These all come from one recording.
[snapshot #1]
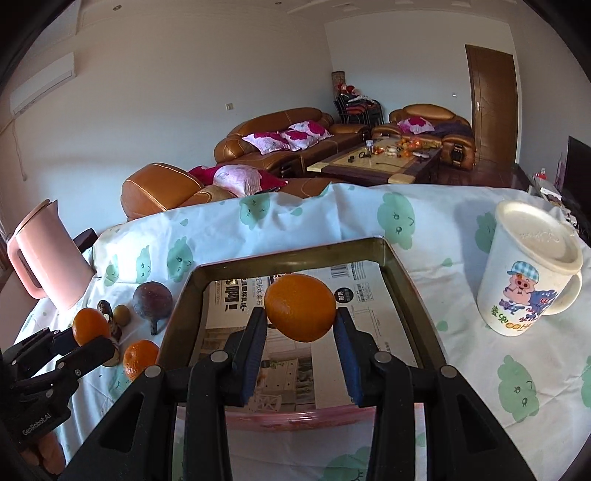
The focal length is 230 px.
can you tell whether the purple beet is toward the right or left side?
left
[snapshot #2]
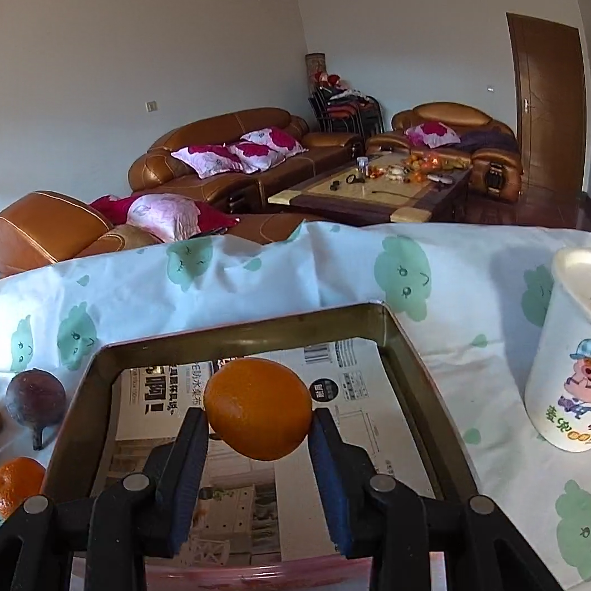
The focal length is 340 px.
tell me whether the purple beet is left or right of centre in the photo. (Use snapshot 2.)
left
